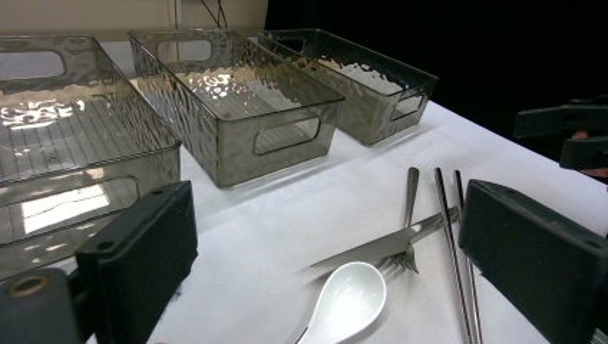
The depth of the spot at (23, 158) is 28.9 cm.
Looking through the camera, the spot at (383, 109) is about 39.2 cm away.
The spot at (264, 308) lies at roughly 22.0 cm from the camera.
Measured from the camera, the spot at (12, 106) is 34.9 cm away.
